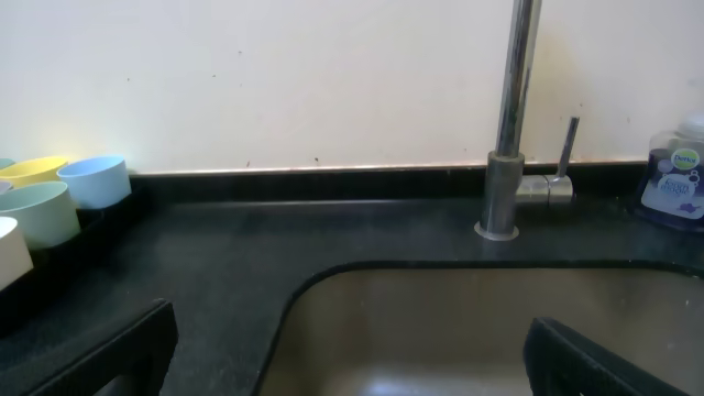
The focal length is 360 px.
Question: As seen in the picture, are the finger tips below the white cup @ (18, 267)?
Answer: Yep.

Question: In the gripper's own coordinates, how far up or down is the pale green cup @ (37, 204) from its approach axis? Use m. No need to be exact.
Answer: 0.11 meters down.

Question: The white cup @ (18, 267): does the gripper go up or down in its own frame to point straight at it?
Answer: Down.

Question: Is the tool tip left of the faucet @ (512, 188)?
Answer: yep

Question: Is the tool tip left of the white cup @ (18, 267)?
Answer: nope

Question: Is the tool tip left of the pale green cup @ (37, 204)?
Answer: nope

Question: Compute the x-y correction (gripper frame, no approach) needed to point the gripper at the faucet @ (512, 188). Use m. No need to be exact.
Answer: 0.16 meters right and 0.09 meters down.

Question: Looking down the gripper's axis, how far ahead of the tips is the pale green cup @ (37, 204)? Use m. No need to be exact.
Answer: About 0.26 meters.

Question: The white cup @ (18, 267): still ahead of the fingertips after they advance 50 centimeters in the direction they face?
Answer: nope

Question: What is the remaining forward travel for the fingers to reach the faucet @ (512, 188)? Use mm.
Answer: Approx. 262 millimeters.

